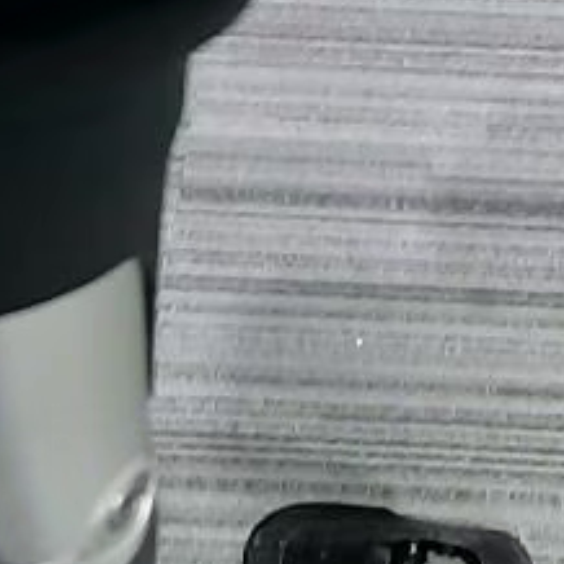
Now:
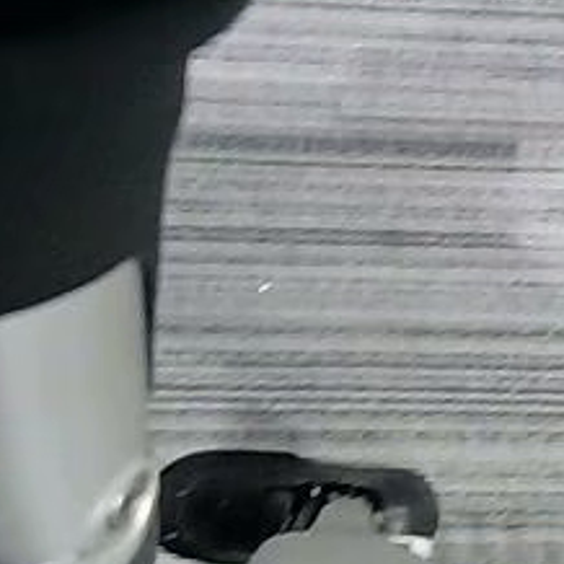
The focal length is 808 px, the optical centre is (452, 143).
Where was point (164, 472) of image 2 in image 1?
[263, 521]
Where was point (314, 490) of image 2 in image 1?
[411, 547]
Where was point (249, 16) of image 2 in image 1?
[349, 82]
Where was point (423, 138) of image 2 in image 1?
[513, 199]
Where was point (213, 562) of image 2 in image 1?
out of view
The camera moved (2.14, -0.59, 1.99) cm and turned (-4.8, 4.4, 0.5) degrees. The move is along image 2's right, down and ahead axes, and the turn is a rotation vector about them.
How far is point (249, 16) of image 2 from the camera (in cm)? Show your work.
Same point in image 1: (349, 82)
Lens distortion: small
With the camera's turn undone = (349, 82) rotated by (4.8, -4.4, -0.5) degrees = (283, 13)
Shift in x = 283 - 249 = 34 px
Pixels from centre = 283 - 452 = -169 px
Depth = (focal length * move right - pixels from centre * move ahead) / shift = (808 * 2.14 - (-169) * 1.99) / 34 = (1729.12 - (-336.31)) / 34 = 2065.43 / 34 = 60.7 cm
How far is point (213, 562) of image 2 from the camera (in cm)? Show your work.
Same point in image 1: out of view, so can't triangulate
Depth: about 51.3 cm
